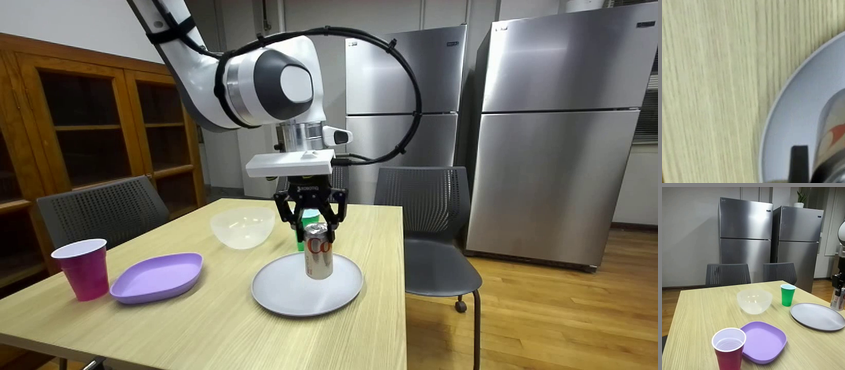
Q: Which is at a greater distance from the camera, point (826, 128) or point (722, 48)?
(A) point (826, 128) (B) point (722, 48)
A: B
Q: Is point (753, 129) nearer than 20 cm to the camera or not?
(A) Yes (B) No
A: B
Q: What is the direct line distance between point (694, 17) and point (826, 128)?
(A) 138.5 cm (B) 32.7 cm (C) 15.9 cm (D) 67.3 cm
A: C
